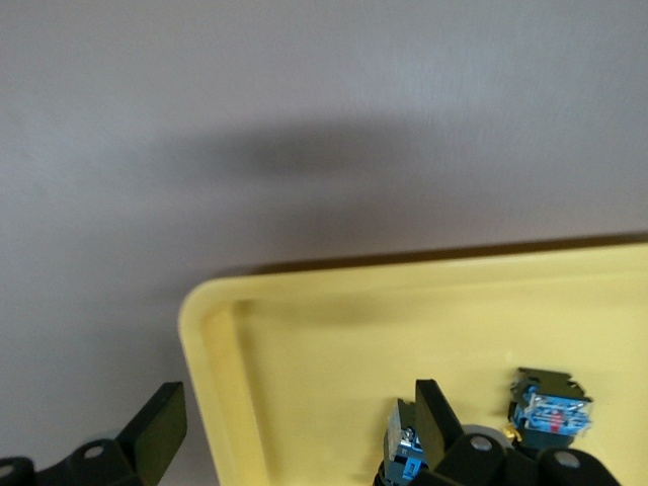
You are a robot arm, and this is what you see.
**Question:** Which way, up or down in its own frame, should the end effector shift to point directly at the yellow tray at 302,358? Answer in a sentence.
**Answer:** In the tool frame, pointing straight at the yellow tray at 302,358 requires the gripper to move down.

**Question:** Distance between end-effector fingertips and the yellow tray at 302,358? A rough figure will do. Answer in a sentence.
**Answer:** The fingertips are 11cm from the yellow tray at 302,358.

